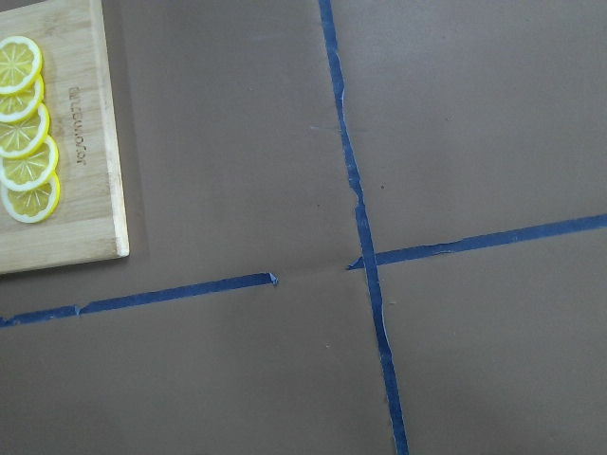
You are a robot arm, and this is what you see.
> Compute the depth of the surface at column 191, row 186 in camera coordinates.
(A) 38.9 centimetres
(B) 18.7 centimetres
A
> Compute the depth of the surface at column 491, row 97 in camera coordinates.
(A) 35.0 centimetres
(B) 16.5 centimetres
A
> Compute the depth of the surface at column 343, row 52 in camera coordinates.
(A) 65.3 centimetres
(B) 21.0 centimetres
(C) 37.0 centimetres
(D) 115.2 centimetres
C
